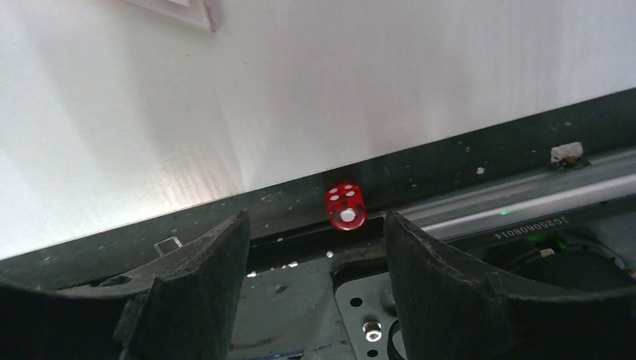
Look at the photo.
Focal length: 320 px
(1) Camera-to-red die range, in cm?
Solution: 16 cm.
